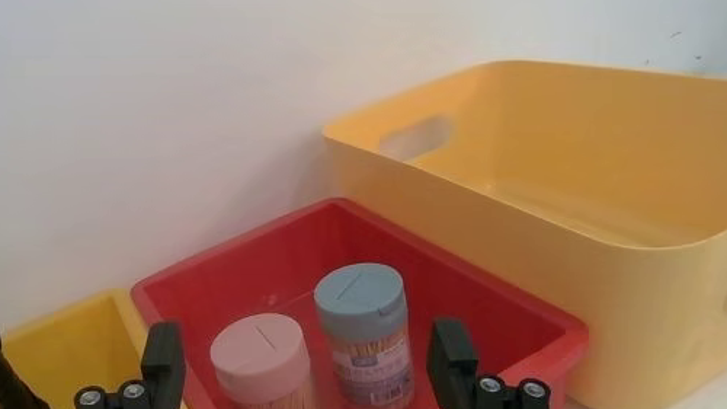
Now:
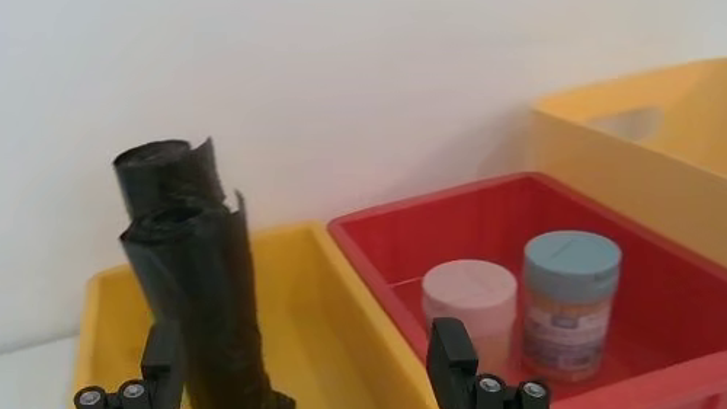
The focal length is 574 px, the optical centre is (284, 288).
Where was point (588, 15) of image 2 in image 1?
[358, 39]
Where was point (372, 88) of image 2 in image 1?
[152, 141]
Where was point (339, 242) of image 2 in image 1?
[141, 309]
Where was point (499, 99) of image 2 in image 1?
[290, 131]
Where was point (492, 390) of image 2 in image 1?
on the gripper
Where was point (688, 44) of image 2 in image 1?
[460, 54]
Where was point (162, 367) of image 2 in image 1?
on the gripper
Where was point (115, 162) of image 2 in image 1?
out of view
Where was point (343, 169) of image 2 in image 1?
[141, 227]
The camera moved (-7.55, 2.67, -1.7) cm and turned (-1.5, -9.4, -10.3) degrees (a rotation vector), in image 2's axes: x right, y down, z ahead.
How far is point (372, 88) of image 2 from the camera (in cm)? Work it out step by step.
Match in image 1: (152, 141)
Lens distortion: small
Corrected for the turn = (152, 141) rotated by (1.5, 9.4, 10.3) degrees = (276, 115)
Parallax in x = 276 - 372 = -96 px
Pixels from centre = 276 - 284 = -8 px
Depth = (focal length · move right - pixels from centre · move ahead) / parallax = (574 · (-7.55) - (-8) · (-1.7)) / (-96) = (-4333.7 - 13.6) / (-96) = -4347.3 / (-96) = 45.3 cm
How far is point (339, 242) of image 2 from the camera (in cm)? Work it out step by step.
Match in image 1: (141, 309)
Lens distortion: small
Corrected for the turn = (141, 309) rotated by (1.5, 9.4, 10.3) degrees = (237, 277)
Parallax in x = 237 - 339 = -102 px
Pixels from centre = 237 - 284 = -47 px
Depth = (focal length · move right - pixels from centre · move ahead) / parallax = (574 · (-7.55) - (-47) · (-1.7)) / (-102) = (-4333.7 - 79.9) / (-102) = -4413.6 / (-102) = 43.3 cm
